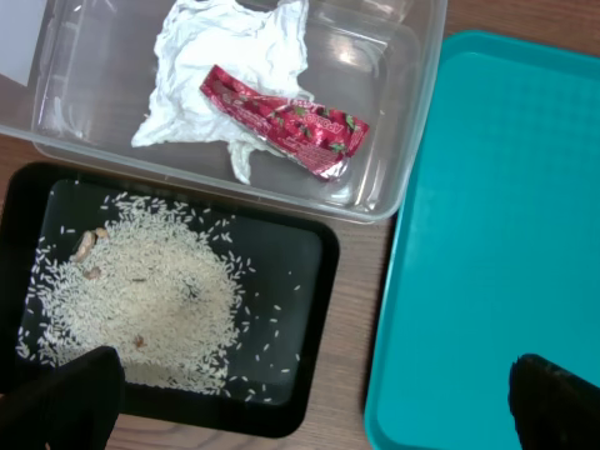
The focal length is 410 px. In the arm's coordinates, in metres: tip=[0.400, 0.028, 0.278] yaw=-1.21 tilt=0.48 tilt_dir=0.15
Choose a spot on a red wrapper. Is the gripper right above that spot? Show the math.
Red wrapper: pixel (315, 133)
Spot straight below the gripper: (285, 266)
Gap right in the image ~ 0.023 m
Gap up in the image ~ 0.114 m
Image right, in the arm's axes = (cos(yaw), sin(yaw)) = (cos(-1.21), sin(-1.21)) = (0.353, -0.936)
Image up, in the arm's axes = (-sin(yaw), cos(yaw)) = (0.936, 0.353)
Move = gap right * image right + gap up * image up = 0.023 * (0.353, -0.936) + 0.114 * (0.936, 0.353) = (0.115, 0.019) m
Target = tip + move = (0.400, 0.028) + (0.115, 0.019) = (0.515, 0.047) m
Length of the move = sqrt(0.115**2 + 0.019**2) = 0.117 m
Lined up (within 0.02 m)? 0.117 >= 0.02, so no
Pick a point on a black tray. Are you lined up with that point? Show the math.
Black tray: pixel (290, 244)
Spot straight below the gripper: (285, 266)
Gap right in the image ~ 0.005 m
Gap up in the image ~ 0.021 m
Image right, in the arm's axes = (cos(yaw), sin(yaw)) = (cos(-1.21), sin(-1.21)) = (0.353, -0.936)
Image up, in the arm's axes = (-sin(yaw), cos(yaw)) = (0.936, 0.353)
Move = gap right * image right + gap up * image up = 0.005 * (0.353, -0.936) + 0.021 * (0.936, 0.353) = (0.021, 0.003) m
Target = tip + move = (0.400, 0.028) + (0.021, 0.003) = (0.421, 0.031) m
Length of the move = sqrt(0.021**2 + 0.003**2) = 0.021 m
Lined up (within 0.02 m)? 0.021 >= 0.02, so no
